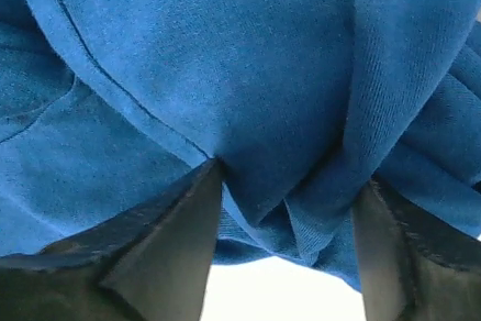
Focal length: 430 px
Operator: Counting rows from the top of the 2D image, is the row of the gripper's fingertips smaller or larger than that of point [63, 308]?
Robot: smaller
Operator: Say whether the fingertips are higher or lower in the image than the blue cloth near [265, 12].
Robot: lower
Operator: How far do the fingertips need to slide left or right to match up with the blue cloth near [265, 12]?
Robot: left 0.1 inches
